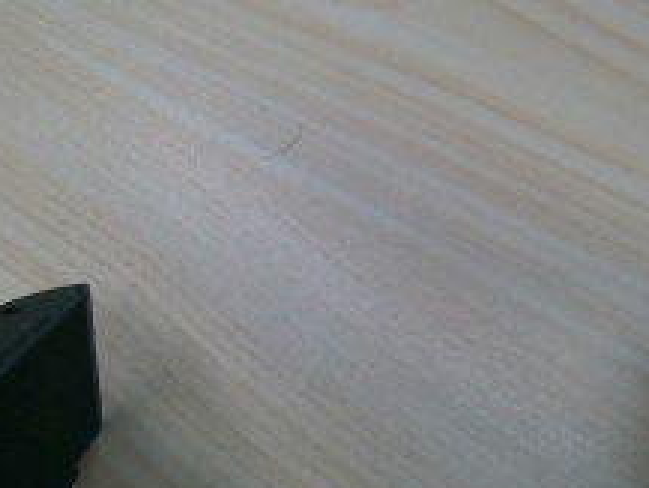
Q1. Who is nearer to the camera, the surface at (103, 453) or the surface at (587, 133)?
A1. surface at (103, 453)

Q2. how far away is the surface at (162, 333) from the surface at (333, 279)
I need it in centimetres. Just the number.
A2. 2.9

Q3. How far is the surface at (593, 211) from where the picture was taken? I need it in centimetres. Just the number.
A3. 11.4

Q4. What's the distance from my viewpoint to the surface at (255, 294)? I need it in centimetres. Just the number.
A4. 10.8

Q5. How far is the surface at (225, 309) from where the picture was taken? I need it in centimetres. Just the number.
A5. 10.7

Q6. Looking at this photo, what's the depth of the surface at (333, 279)? I need it in centimetres. Just the number.
A6. 10.9

Q7. How far is the surface at (162, 333) from where the picture was taken? I need it in centimetres. Just the number.
A7. 10.5

